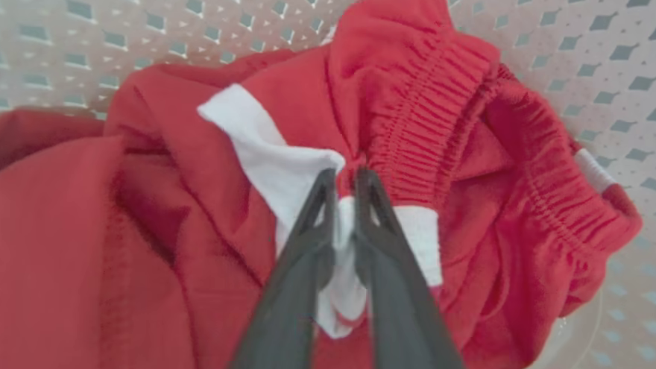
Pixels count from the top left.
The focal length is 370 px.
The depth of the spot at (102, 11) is ten centimetres.
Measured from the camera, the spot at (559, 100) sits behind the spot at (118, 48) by three centimetres.
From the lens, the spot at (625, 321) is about fourteen centimetres away.
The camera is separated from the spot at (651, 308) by fourteen centimetres.
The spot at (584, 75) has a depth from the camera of fourteen centimetres.
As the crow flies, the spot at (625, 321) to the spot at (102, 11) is twenty-two centimetres.
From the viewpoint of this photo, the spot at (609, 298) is fifteen centimetres away.
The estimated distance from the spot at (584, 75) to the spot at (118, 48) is seventeen centimetres.
